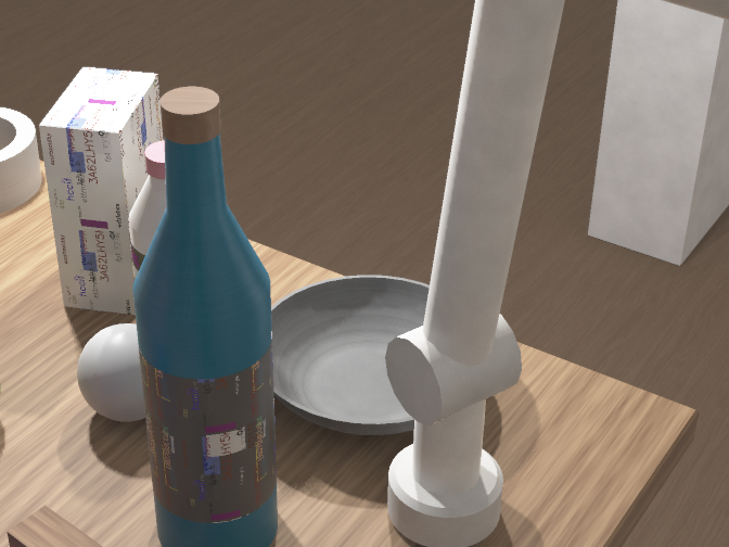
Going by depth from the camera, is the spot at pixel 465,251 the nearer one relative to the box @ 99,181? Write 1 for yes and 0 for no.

1

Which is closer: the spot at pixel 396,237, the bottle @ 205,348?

bottle @ 205,348

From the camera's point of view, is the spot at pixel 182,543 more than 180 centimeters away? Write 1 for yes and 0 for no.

0

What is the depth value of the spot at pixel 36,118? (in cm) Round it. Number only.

285

